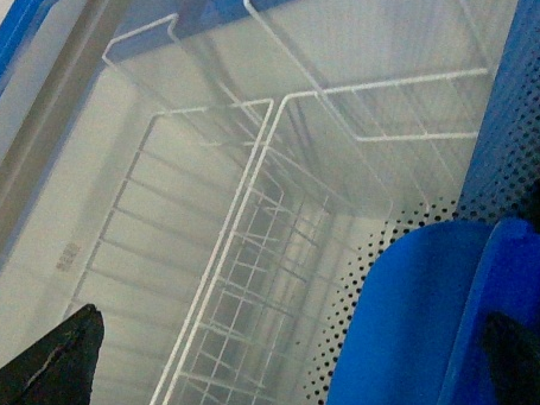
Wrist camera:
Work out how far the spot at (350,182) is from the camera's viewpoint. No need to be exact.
21 inches

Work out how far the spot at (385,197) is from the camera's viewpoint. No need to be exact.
21 inches

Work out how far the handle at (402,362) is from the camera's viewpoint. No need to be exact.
4 inches

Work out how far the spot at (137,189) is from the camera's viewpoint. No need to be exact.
23 inches

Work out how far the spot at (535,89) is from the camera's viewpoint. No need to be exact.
6 inches

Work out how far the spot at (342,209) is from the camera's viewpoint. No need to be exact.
24 inches

